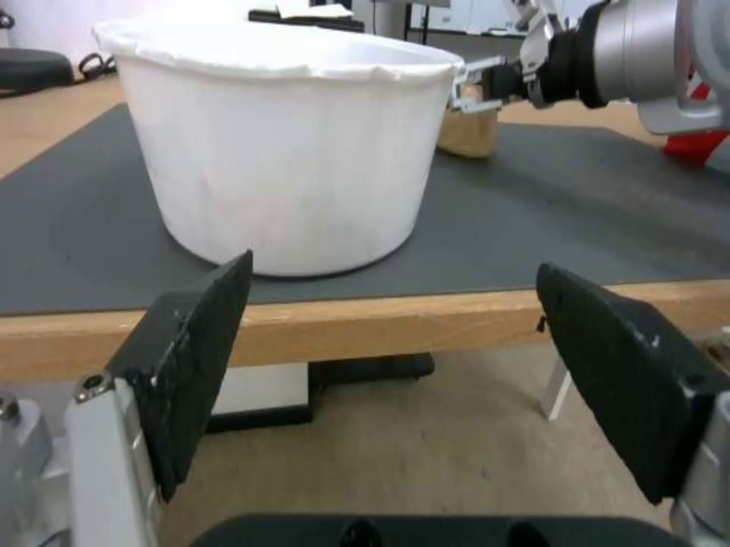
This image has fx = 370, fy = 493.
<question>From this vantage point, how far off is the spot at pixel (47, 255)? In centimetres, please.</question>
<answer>23.1 cm.</answer>
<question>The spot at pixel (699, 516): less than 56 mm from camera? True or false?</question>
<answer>False.</answer>
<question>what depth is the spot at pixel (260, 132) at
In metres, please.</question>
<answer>0.192 m.</answer>
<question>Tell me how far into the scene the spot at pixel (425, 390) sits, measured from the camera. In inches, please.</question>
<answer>51.4 in.</answer>
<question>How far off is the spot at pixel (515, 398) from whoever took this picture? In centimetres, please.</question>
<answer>130.5 cm.</answer>
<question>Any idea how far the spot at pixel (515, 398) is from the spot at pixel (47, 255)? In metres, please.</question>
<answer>1.345 m.</answer>
